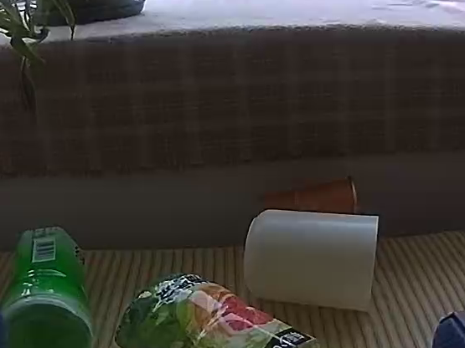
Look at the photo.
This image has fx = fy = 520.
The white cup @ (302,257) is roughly 2.7in across.
